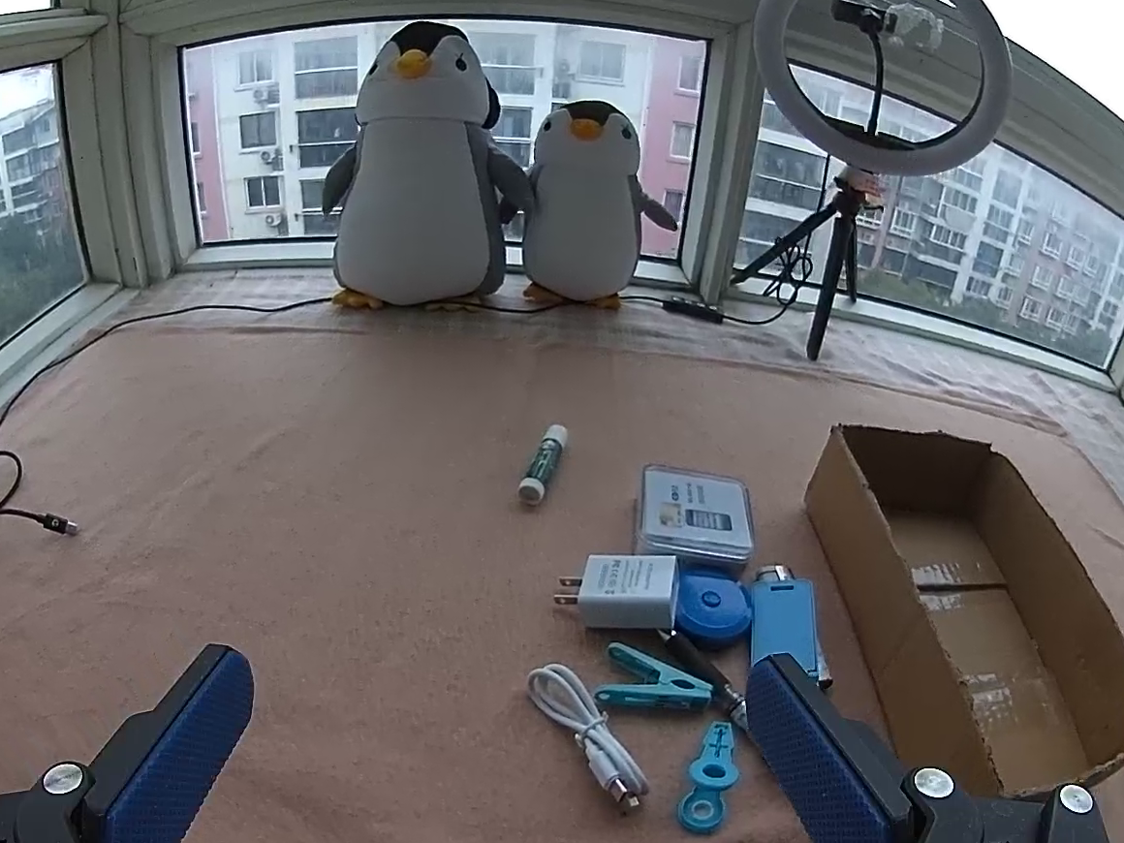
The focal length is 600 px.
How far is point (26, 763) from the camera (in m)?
0.20
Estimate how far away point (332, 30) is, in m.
0.53
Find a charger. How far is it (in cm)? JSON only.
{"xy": [625, 590], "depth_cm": 28.5}
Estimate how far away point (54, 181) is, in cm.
50.3
